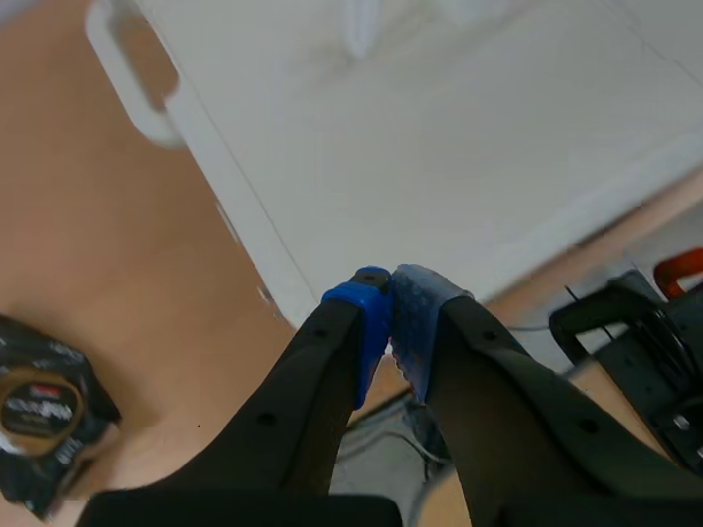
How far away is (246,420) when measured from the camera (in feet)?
0.223

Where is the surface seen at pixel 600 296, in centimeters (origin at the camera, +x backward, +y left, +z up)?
(-45.1, -25.0, -3.4)

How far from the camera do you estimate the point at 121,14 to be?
1.063 ft

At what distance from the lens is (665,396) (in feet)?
1.326

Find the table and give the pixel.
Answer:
(439, 159)

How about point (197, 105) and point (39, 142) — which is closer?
point (197, 105)

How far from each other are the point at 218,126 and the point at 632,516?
288 millimetres

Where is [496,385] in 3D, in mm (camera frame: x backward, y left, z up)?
(-80, -26, -22)

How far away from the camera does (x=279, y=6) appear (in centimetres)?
30.5

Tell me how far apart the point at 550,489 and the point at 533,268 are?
0.646 ft

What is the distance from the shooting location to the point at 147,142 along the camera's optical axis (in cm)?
55.5

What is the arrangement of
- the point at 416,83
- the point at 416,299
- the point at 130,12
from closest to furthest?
the point at 416,299
the point at 416,83
the point at 130,12

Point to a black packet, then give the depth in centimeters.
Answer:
(32,417), 45.9 centimeters

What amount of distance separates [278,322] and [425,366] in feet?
1.281

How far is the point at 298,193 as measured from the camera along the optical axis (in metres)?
0.269

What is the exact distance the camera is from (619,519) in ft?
0.147

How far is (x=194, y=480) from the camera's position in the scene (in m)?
0.057

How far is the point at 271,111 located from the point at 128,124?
36.9 centimetres

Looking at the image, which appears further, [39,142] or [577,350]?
[39,142]
